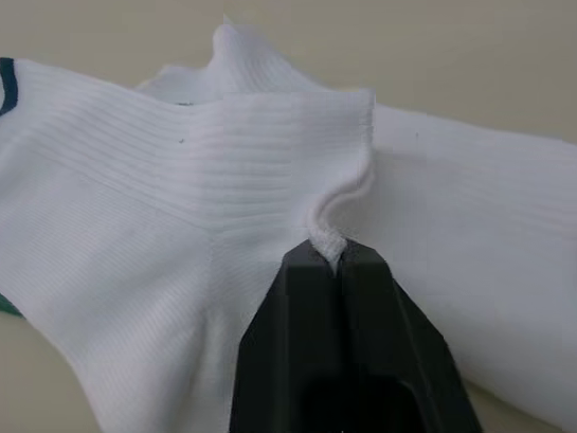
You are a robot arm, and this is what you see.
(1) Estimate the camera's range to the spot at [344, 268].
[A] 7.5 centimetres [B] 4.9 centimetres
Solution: [A]
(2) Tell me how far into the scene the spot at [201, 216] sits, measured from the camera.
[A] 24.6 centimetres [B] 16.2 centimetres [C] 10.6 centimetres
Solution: [C]
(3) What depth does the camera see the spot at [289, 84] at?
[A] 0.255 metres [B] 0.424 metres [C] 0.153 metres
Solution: [C]
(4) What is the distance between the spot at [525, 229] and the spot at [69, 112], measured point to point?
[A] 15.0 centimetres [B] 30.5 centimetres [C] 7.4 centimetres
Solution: [A]
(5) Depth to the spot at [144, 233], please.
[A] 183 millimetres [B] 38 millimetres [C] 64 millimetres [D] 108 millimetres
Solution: [D]
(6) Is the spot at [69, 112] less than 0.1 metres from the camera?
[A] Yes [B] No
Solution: [B]
